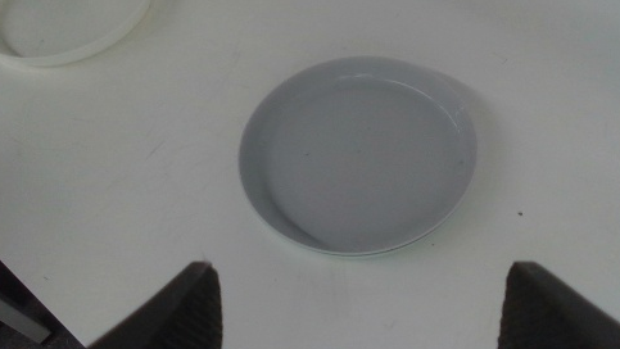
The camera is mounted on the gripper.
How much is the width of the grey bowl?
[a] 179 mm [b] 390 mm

a

